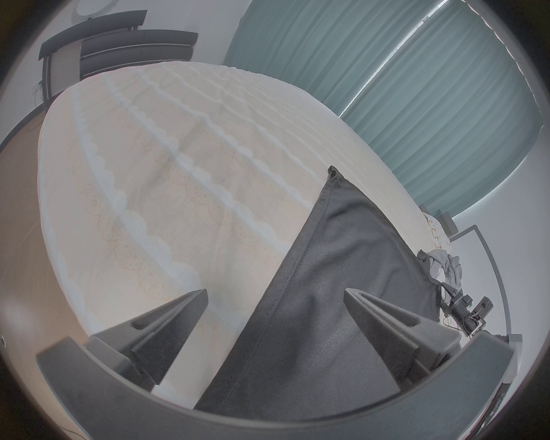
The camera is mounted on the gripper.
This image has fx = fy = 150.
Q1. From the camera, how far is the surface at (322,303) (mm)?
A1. approximately 129 mm

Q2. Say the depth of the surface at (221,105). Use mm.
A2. approximately 225 mm

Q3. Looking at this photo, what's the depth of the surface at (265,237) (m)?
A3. approximately 0.140 m

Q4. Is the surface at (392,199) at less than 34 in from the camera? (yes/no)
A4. yes

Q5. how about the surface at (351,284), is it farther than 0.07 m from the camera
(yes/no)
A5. yes

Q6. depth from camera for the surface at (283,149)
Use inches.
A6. approximately 9.4 in

